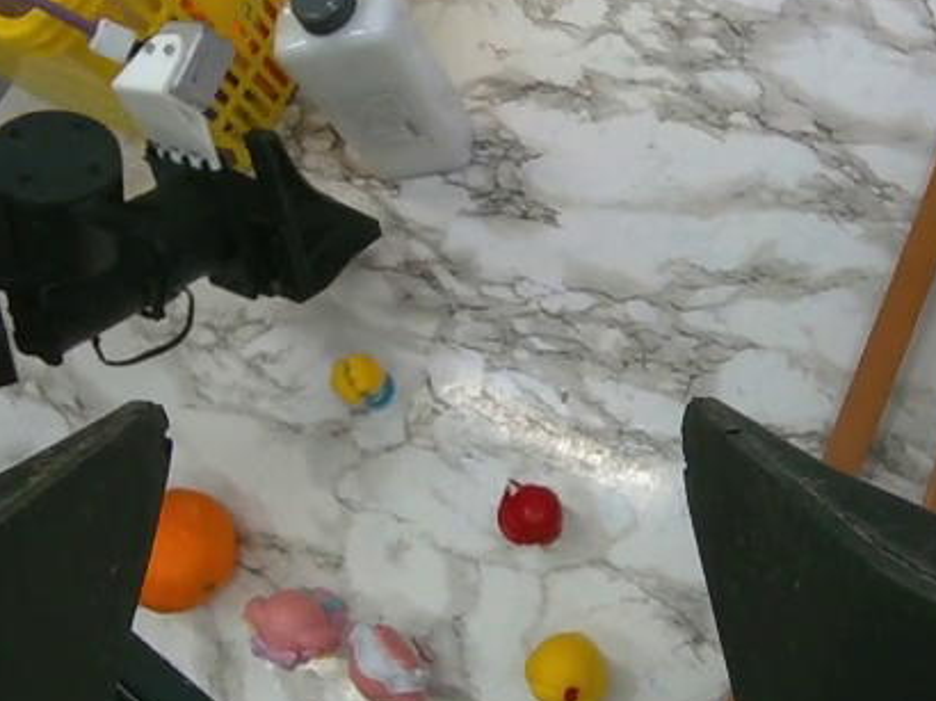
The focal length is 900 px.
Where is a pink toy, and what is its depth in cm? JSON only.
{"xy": [297, 624], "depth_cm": 51.2}
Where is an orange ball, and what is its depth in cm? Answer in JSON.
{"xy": [195, 544], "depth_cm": 54.1}
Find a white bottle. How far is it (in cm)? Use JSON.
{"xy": [352, 44], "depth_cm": 50.7}
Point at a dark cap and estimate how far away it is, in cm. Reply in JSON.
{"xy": [323, 3], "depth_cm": 49.6}
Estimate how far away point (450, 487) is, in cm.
56.6
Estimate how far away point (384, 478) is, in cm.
58.2
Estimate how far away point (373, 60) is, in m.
0.518
